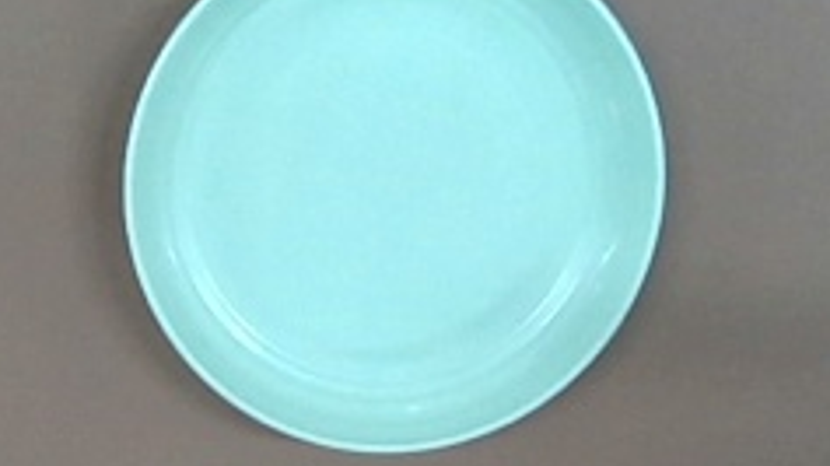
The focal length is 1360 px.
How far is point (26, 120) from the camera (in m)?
0.510
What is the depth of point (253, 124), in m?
0.507
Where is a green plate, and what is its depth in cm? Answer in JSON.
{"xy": [393, 180], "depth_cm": 51.6}
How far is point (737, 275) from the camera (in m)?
0.535
